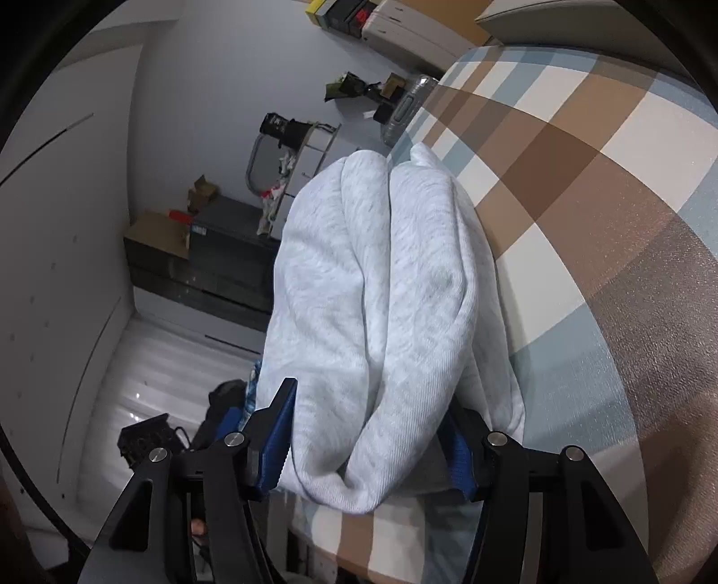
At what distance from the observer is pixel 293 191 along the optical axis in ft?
5.748

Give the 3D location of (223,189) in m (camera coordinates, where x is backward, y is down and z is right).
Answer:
(-2.039, -1.076, -1.254)

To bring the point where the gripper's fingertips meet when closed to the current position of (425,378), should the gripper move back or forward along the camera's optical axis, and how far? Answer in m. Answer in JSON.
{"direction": "back", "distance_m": 0.027}

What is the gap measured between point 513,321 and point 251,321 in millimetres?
2824

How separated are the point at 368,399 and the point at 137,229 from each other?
2.953 metres

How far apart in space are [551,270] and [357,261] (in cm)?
11.1

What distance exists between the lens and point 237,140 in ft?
5.685

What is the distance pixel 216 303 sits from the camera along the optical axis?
97.26 inches

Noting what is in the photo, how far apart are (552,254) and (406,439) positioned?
0.410ft

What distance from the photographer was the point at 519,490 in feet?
0.200

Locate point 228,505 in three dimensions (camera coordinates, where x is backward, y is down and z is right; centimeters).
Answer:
(-5.6, 5.3, -3.8)

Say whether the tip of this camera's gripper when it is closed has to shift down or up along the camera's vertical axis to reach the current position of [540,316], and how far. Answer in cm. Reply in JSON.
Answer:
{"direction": "up", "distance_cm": 3.5}

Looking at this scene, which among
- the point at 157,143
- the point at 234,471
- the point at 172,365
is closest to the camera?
the point at 234,471

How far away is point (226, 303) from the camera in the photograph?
2.488 m

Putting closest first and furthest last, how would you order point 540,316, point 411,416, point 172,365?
point 411,416 → point 540,316 → point 172,365

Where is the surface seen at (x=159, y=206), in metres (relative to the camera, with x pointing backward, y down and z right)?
(-2.038, -1.036, -2.030)

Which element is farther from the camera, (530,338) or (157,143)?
(157,143)

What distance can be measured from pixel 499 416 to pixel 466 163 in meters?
0.240

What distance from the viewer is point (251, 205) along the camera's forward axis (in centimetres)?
217.0

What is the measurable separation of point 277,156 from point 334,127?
508 millimetres

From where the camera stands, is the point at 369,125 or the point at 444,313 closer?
the point at 444,313

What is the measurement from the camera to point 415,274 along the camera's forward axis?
0.126 meters

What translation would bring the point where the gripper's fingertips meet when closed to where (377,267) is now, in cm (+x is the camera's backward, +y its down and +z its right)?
(-1.9, -6.0, 0.4)

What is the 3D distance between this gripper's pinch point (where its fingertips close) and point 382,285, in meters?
0.053

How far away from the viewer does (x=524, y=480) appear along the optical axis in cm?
6.4

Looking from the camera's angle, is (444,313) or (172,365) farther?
(172,365)

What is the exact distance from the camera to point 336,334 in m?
0.142
